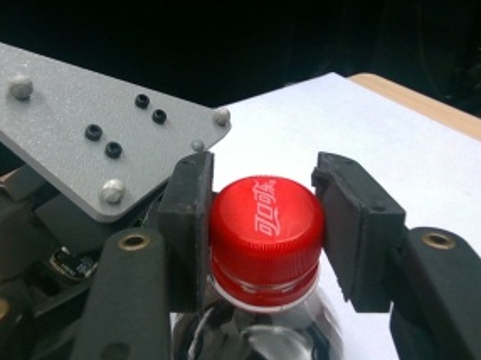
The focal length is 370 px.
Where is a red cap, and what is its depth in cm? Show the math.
Position in the image: (266, 211)
Opposite edges: (266, 177), (266, 310)
Size in pixels = 310 − 177 = 133 px
Real size ≈ 3.5 cm
Distance from the camera = focal length × real size ÷ size in pixels = 370 × 3.5 ÷ 133 = 9.7 cm
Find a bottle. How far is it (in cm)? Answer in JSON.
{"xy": [254, 244], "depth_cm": 8.4}
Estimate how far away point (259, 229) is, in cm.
8.8
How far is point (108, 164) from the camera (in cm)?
9.8
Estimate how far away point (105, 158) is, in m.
0.098
